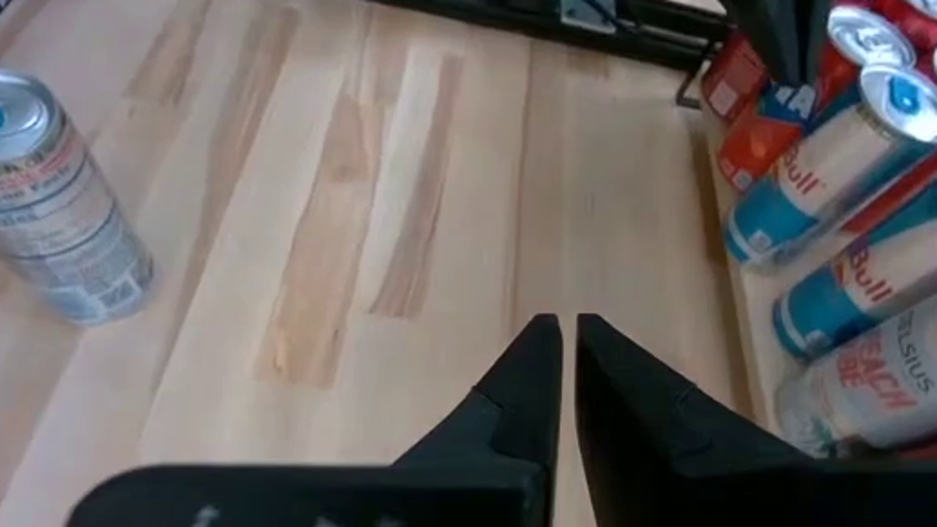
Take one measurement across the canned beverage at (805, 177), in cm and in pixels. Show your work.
Real span ≈ 13.7 cm
Endpoints: (725, 237), (932, 84)
Span in the image = sqrt((932 - 725)^2 + (237 - 84)^2) = 257 px
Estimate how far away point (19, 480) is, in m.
0.272
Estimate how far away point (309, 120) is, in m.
0.418
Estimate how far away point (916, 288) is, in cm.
26.7
